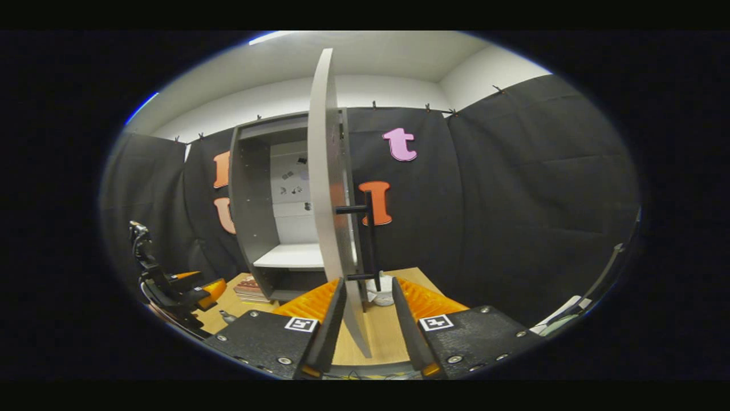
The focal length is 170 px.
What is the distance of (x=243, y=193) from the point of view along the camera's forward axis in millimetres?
510

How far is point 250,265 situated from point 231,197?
0.947 feet

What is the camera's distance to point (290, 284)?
719 millimetres

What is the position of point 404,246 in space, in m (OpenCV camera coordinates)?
(0.245, 0.192, 1.055)

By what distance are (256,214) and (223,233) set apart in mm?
614

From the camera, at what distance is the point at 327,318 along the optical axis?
0.275 feet

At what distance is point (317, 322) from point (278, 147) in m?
0.93

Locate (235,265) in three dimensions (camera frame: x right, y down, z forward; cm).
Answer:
(-97.6, 39.5, 94.8)

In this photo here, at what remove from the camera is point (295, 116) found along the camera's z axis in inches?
18.19

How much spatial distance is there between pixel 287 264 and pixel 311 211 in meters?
0.36

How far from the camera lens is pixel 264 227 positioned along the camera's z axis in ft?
2.21

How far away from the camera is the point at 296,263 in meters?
0.57

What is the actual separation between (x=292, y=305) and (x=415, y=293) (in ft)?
0.29

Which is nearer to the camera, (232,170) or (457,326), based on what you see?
(457,326)

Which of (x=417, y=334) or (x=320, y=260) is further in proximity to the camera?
(x=320, y=260)

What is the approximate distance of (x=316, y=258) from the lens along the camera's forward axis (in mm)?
615

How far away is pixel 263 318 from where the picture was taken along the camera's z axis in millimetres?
65

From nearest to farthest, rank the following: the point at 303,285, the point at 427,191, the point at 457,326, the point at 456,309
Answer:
the point at 457,326, the point at 456,309, the point at 303,285, the point at 427,191

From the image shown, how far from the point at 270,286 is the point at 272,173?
618 mm

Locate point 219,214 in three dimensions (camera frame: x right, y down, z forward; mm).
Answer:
(-992, -33, 833)

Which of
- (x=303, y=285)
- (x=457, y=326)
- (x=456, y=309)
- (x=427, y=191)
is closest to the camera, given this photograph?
(x=457, y=326)

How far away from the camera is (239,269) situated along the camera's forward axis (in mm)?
961

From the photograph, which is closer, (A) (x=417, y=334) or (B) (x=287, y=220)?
(A) (x=417, y=334)
